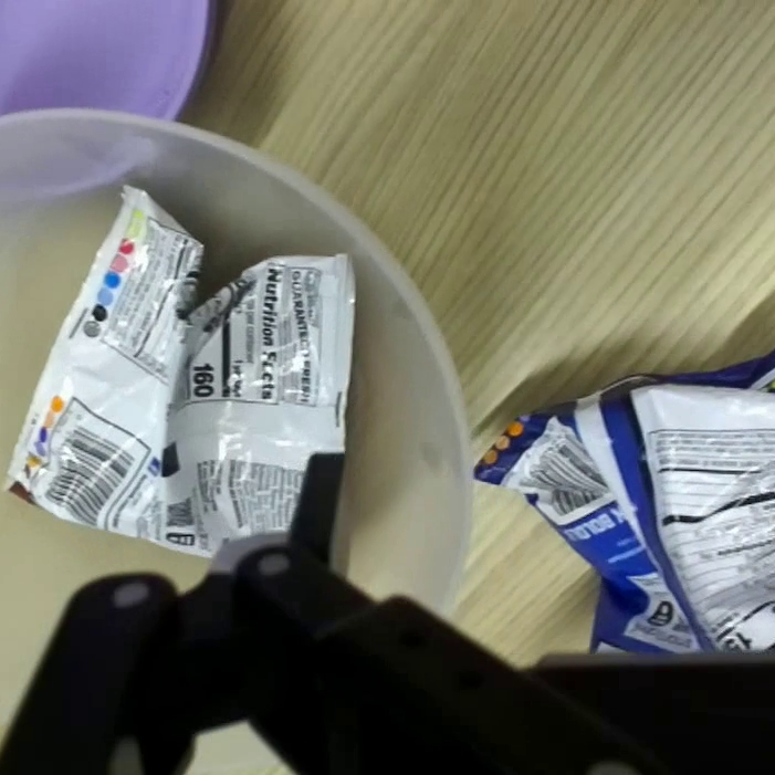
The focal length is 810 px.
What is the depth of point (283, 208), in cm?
28.6
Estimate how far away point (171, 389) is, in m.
0.269
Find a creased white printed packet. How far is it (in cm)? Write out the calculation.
Position in the image: (263, 365)
Edge pixels: (175, 394), (345, 409)
Apparent size = sqrt((345 - 175)^2 + (409 - 394)^2) = 171 px
Real size ≈ 5.7 cm
Depth = focal length * real size / apparent size = 810 * 5.7 / 171 = 27.0 cm
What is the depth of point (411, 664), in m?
0.085
